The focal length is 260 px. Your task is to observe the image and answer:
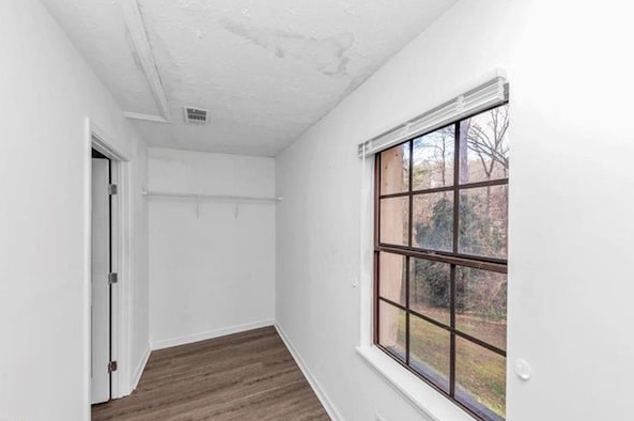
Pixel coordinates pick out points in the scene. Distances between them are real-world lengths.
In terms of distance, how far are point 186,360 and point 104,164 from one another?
216 centimetres

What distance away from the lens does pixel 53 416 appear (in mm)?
1122

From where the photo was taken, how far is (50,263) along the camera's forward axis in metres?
1.11

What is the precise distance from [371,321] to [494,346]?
2.55 ft

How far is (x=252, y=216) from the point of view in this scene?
365 centimetres

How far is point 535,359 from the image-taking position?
84cm

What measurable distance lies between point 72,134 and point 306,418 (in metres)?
2.42

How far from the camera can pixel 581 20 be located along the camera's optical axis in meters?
0.77

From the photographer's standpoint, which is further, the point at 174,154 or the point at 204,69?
the point at 174,154

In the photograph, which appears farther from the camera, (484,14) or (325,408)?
(325,408)

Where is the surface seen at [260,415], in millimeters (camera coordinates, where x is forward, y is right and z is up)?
(2030, -452, -1623)

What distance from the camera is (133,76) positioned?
5.26ft

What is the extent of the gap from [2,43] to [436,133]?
174 cm

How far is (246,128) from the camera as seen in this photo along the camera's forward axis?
254 centimetres

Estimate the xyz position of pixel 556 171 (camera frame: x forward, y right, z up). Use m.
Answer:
(0.81, 0.71, 0.11)

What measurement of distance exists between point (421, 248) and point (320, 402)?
1699 millimetres

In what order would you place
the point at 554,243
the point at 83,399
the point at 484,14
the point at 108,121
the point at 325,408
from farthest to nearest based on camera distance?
1. the point at 325,408
2. the point at 108,121
3. the point at 83,399
4. the point at 484,14
5. the point at 554,243

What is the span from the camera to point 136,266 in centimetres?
245

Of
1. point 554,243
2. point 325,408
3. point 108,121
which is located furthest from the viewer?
point 325,408

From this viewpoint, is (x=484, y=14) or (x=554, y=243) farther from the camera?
(x=484, y=14)

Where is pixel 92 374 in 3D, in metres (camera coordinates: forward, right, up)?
(2.11, -1.88, -1.38)

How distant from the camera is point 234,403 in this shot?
2155 mm

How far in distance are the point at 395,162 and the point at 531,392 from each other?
3.94ft
